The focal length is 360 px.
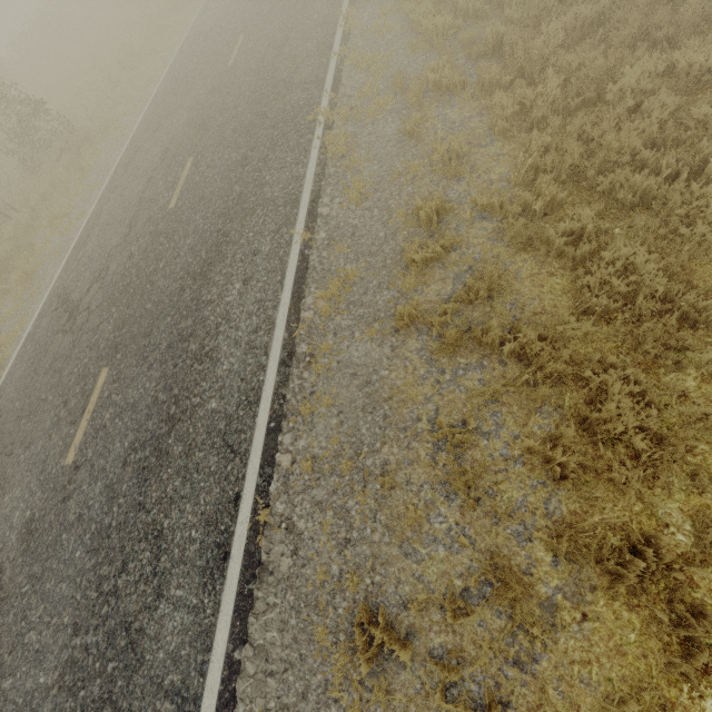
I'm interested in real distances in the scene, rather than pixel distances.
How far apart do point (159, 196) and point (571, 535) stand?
10552 mm

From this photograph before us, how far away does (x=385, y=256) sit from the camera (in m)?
5.85

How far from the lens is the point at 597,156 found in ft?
15.3

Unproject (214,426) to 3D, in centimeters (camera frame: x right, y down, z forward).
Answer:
(-213, 106, 535)

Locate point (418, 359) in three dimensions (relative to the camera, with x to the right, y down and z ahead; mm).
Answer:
(860, 53, 4871)

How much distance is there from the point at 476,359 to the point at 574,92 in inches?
194

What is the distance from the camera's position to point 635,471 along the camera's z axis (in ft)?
10.3

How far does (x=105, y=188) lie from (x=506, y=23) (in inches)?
441

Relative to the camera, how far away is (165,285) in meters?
7.20

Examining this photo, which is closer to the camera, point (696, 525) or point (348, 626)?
point (696, 525)

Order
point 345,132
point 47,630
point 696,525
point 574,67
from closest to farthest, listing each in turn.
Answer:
1. point 696,525
2. point 47,630
3. point 574,67
4. point 345,132

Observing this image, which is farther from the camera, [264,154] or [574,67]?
[264,154]

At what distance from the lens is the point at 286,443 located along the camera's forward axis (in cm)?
501

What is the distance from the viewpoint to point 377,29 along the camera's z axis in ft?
29.6

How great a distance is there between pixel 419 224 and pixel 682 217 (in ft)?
11.2

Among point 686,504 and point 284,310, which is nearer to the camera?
point 686,504

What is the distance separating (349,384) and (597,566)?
335 centimetres

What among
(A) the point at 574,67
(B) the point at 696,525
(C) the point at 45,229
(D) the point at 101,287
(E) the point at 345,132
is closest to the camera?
(B) the point at 696,525

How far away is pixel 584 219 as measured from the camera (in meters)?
4.71

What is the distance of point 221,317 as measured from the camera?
6277 millimetres

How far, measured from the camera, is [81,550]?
5168 mm

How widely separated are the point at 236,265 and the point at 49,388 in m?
4.55

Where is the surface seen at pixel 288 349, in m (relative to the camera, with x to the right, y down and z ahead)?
(-1.06, -0.10, 5.63)
